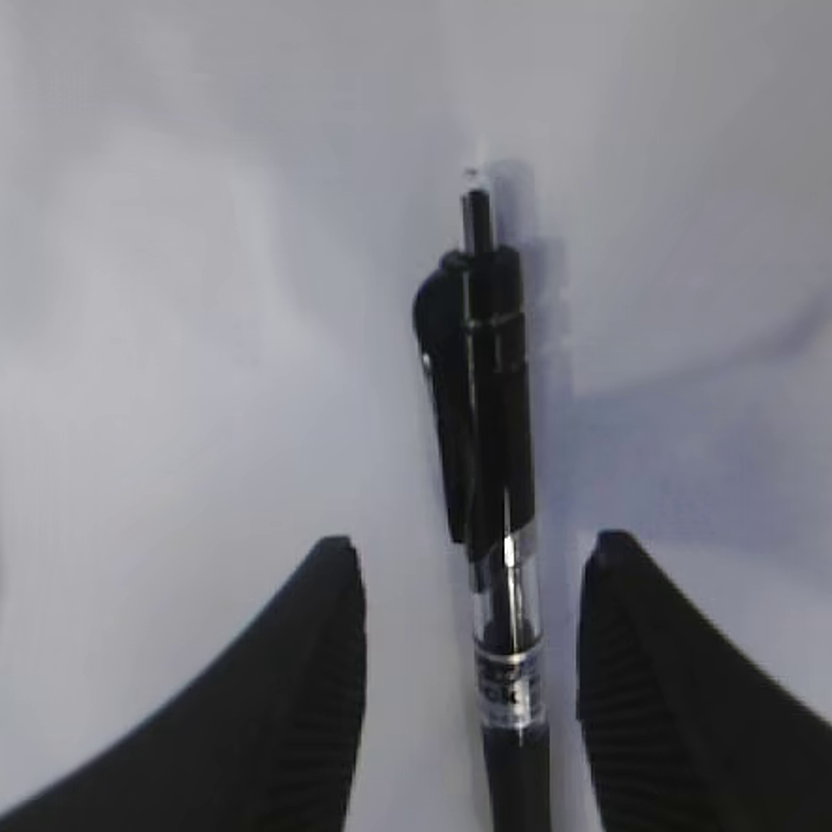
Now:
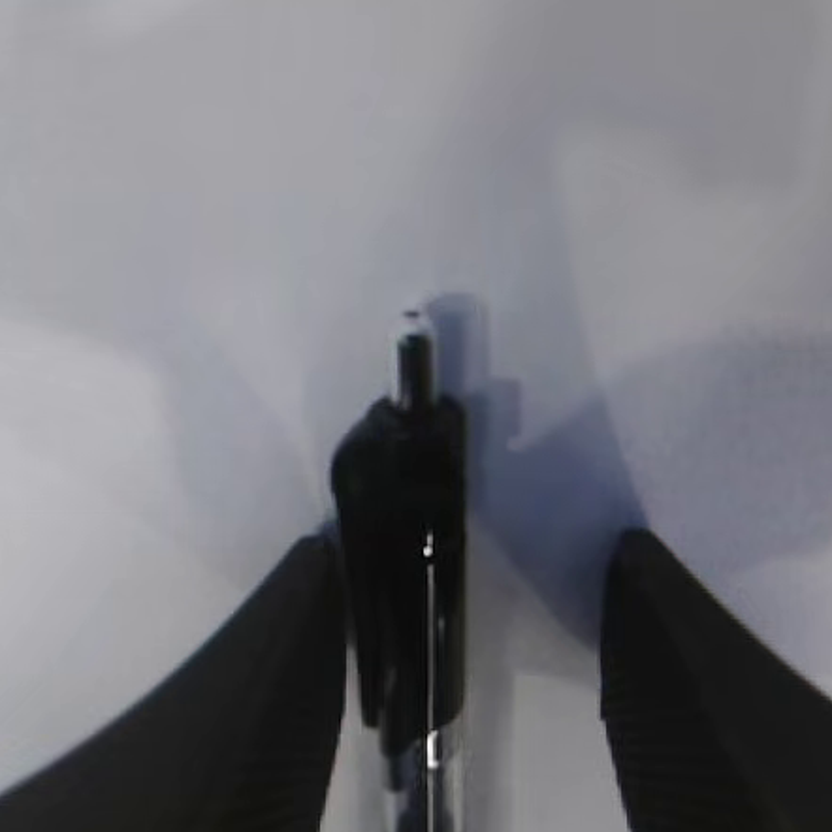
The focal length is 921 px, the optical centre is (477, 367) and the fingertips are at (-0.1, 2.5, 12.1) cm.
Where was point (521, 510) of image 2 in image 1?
[574, 359]
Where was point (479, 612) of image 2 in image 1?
[543, 436]
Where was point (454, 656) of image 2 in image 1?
[522, 462]
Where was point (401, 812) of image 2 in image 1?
[486, 612]
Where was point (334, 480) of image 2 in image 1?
[416, 322]
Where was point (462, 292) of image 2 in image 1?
[515, 160]
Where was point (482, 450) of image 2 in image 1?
[537, 295]
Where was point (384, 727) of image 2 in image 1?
[468, 538]
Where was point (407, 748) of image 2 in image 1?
[485, 555]
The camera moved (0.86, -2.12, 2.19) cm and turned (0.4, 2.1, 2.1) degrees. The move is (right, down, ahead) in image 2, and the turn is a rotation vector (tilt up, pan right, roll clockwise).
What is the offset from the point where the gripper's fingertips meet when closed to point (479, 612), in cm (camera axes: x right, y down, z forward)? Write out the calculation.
Same point in image 1: (543, 436)
Lens distortion: small
Without the rotation = (543, 436) rotated by (-0.4, -2.1, -2.1) degrees = (512, 440)
Disparity in y = 440 - 612 = -172 px
Pixels from centre = 440 - 367 = 73 px
Depth = (focal length * move down - pixels from centre * move ahead) / disparity = (921 * (-2.12) - 73 * 2.19) / (-172) = (-1952.52 - 159.87) / (-172) = -2112.39 / (-172) = 12.3 cm
Right of the camera = (x - centre x) * depth / focal length = (479 - 477) * 12.3 / 921 = 0.0 cm
Down from the camera = (y - centre y) * depth / focal length = (612 - 367) * 12.3 / 921 = 3.3 cm
Offset = (right, down, depth) - fingertips = (0.0, 3.3, 12.3) - (-0.1, 2.5, 12.1) = (0.1, 0.8, 0.2) cm
Between the fingers? yes
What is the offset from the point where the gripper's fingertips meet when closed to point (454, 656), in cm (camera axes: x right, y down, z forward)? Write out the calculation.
Same point in image 1: (522, 462)
Lens distortion: small
Without the rotation = (522, 462) rotated by (-0.4, -2.1, -2.1) degrees = (492, 467)
Disparity in y = 467 - 656 = -189 px
Pixels from centre = 467 - 367 = 100 px
Depth = (focal length * move down - pixels from centre * move ahead) / disparity = (921 * (-2.12) - 100 * 2.19) / (-189) = (-1952.52 - 219) / (-189) = -2171.52 / (-189) = 11.5 cm
Right of the camera = (x - centre x) * depth / focal length = (454 - 477) * 11.5 / 921 = -0.3 cm
Down from the camera = (y - centre y) * depth / focal length = (656 - 367) * 11.5 / 921 = 3.6 cm
Offset = (right, down, depth) - fingertips = (-0.3, 3.6, 11.5) - (-0.1, 2.5, 12.1) = (-0.2, 1.1, -0.6) cm
Between the fingers? yes
